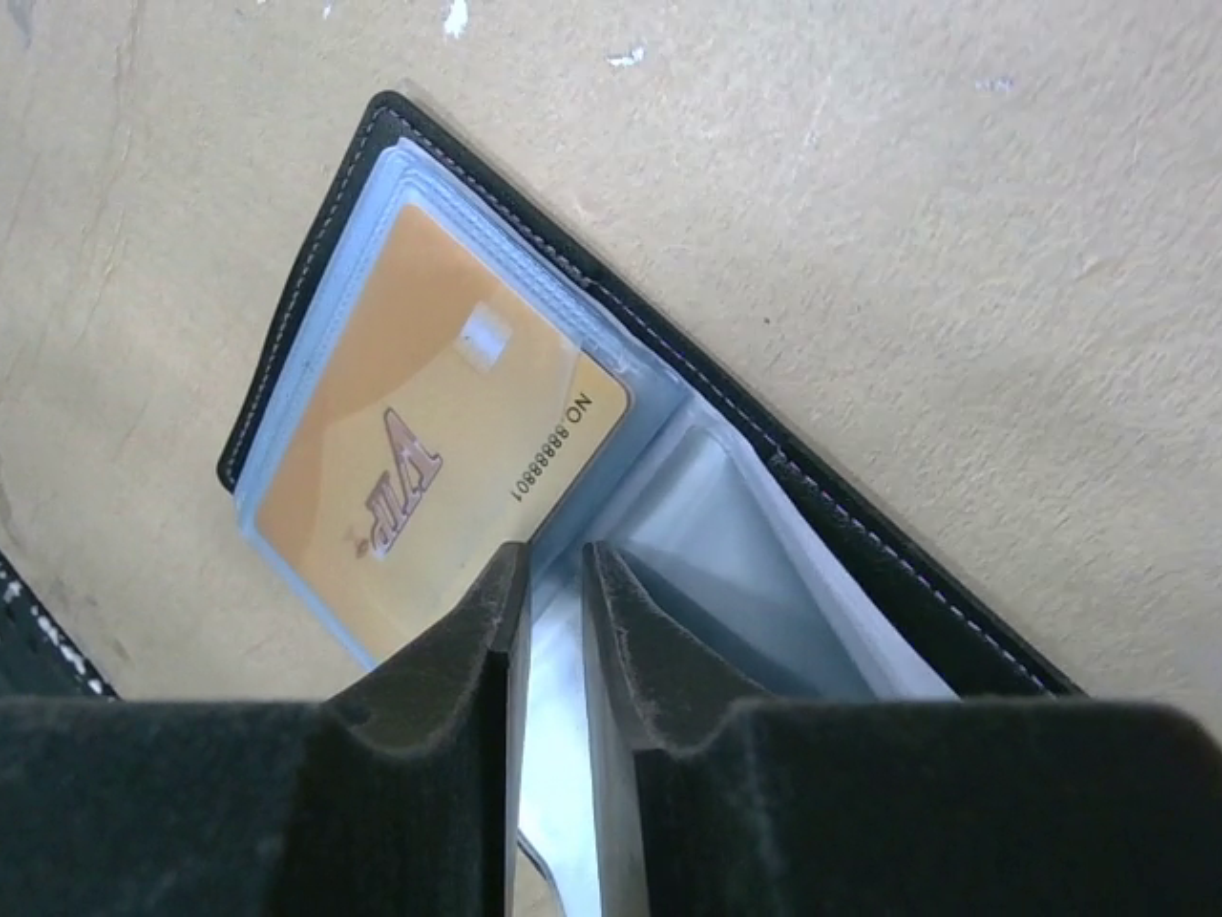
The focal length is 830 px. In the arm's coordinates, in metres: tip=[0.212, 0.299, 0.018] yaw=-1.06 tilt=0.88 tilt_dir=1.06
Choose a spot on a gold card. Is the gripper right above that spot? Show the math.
Gold card: at (461, 419)
Spot straight below the gripper: (554, 557)
Offset right in the image ≈ -0.017 m
Offset up in the image ≈ 0.025 m
Image right, in the arm's axes = (cos(yaw), sin(yaw)) = (cos(-1.06), sin(-1.06)) = (0.489, -0.872)
Image up, in the arm's axes = (-sin(yaw), cos(yaw)) = (0.872, 0.489)
Move = offset right × image right + offset up × image up = -0.017 × (0.489, -0.872) + 0.025 × (0.872, 0.489) = (0.013, 0.027) m
New position = tip + move = (0.212, 0.299) + (0.013, 0.027) = (0.225, 0.326) m
Distance to move = √(0.013² + 0.027²) = 0.030 m
Lined up (within 0.02 m)? 0.030 ≥ 0.02, so no
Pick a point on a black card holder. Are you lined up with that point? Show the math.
Black card holder: at (990, 663)
Spot straight below the gripper: (554, 557)
Offset right in the image ≈ 0.071 m
Offset up in the image ≈ -0.006 m
Image right, in the arm's axes = (cos(yaw), sin(yaw)) = (cos(-1.06), sin(-1.06)) = (0.489, -0.872)
Image up, in the arm's axes = (-sin(yaw), cos(yaw)) = (0.872, 0.489)
Move = offset right × image right + offset up × image up = 0.071 × (0.489, -0.872) + (-0.006) × (0.872, 0.489) = (0.029, -0.065) m
New position = tip + move = (0.212, 0.299) + (0.029, -0.065) = (0.241, 0.234) m
Distance to move = √(0.029² + (-0.065)²) = 0.071 m
Lined up (within 0.02 m)? 0.071 ≥ 0.02, so no
